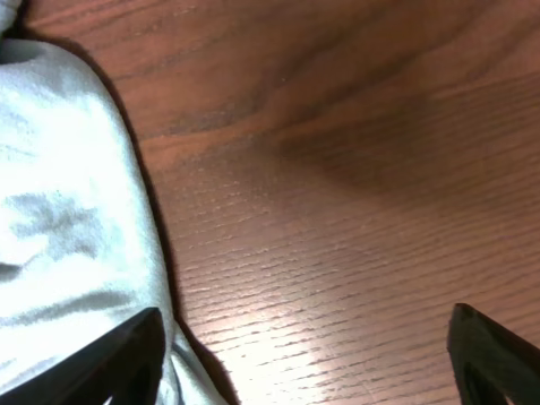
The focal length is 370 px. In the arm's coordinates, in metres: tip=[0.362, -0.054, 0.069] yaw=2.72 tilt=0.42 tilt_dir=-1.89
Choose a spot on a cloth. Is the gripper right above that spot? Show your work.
Cloth: pixel (53, 260)
Spot straight below the gripper: (312, 272)
Error right in the image: about -0.126 m
Error up in the image: about 0.005 m
Image right, in the arm's axes = (cos(yaw), sin(yaw)) = (cos(2.72), sin(2.72)) = (-0.912, 0.409)
Image up, in the arm's axes = (-sin(yaw), cos(yaw)) = (-0.409, -0.912)
Move = error right * image right + error up * image up = -0.126 * (-0.912, 0.409) + 0.005 * (-0.409, -0.912) = (0.113, -0.056) m
Target = tip + move = (0.362, -0.054) + (0.113, -0.056) = (0.475, -0.110) m
Distance to move = sqrt(0.113^2 + (-0.056)^2) = 0.126 m
Lined up (within 0.02 m)? 0.126 >= 0.02, so no
